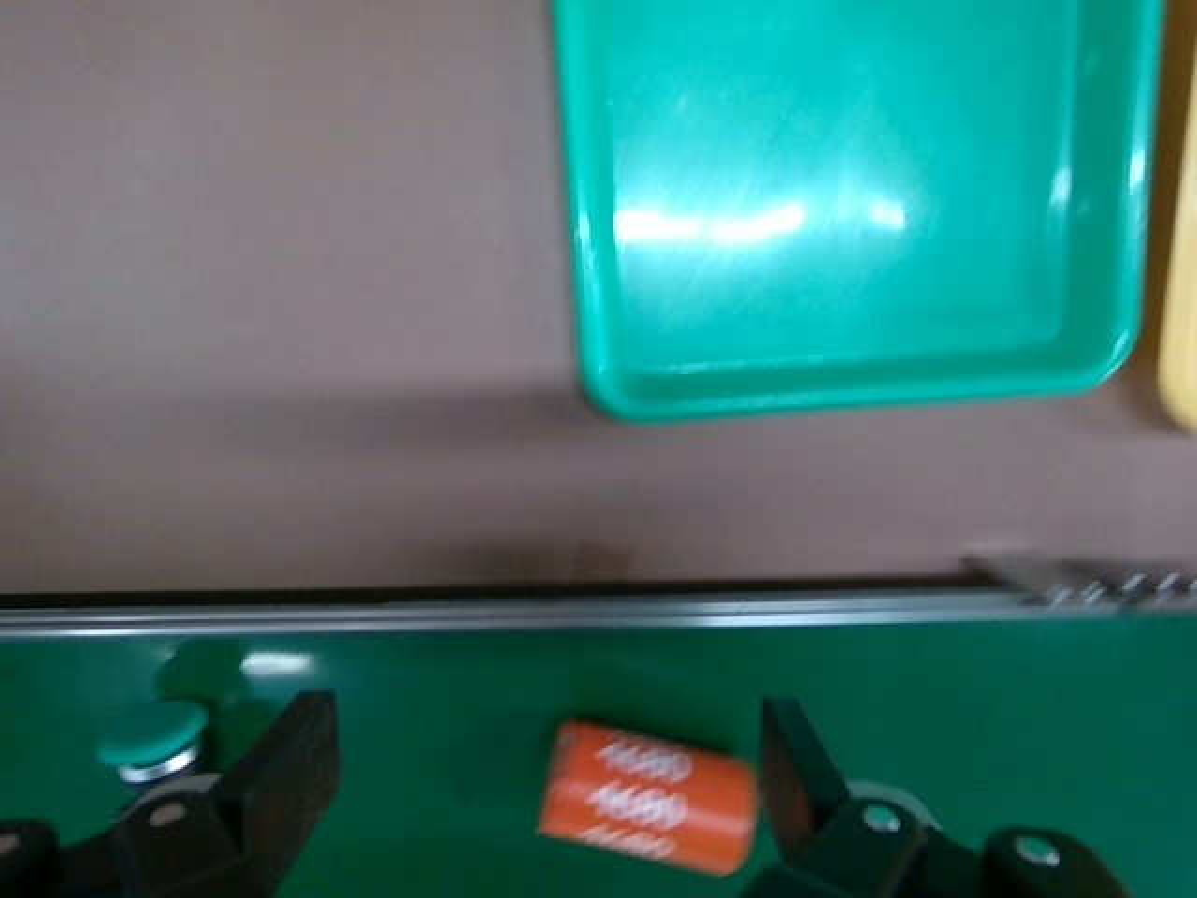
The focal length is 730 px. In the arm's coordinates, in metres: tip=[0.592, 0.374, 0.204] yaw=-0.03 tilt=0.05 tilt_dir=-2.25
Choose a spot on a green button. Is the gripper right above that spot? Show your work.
Green button: at (163, 728)
Where the gripper would land: (590, 505)
Error right in the image ~ -0.186 m
Error up in the image ~ -0.082 m
Image right, in the arm's axes = (cos(yaw), sin(yaw)) = (cos(-0.03), sin(-0.03)) = (1.000, -0.030)
Image up, in the arm's axes = (-sin(yaw), cos(yaw)) = (0.030, 1.000)
Move = error right * image right + error up * image up = -0.186 * (1.000, -0.030) + (-0.082) * (0.030, 1.000) = (-0.188, -0.076) m
Target = tip + move = (0.592, 0.374) + (-0.188, -0.076) = (0.404, 0.298) m
Length of the move = sqrt((-0.188)**2 + (-0.076)**2) = 0.203 m
Lined up (within 0.02 m)? 0.203 >= 0.02, so no
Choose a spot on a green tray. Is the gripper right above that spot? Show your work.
Green tray: at (842, 201)
Where the gripper would land: (590, 505)
Error right in the image ~ 0.121 m
Error up in the image ~ 0.146 m
Image right, in the arm's axes = (cos(yaw), sin(yaw)) = (cos(-0.03), sin(-0.03)) = (1.000, -0.030)
Image up, in the arm's axes = (-sin(yaw), cos(yaw)) = (0.030, 1.000)
Move = error right * image right + error up * image up = 0.121 * (1.000, -0.030) + 0.146 * (0.030, 1.000) = (0.125, 0.142) m
Target = tip + move = (0.592, 0.374) + (0.125, 0.142) = (0.717, 0.516) m
Length of the move = sqrt(0.125**2 + 0.142**2) = 0.189 m
Lined up (within 0.02 m)? 0.189 >= 0.02, so no
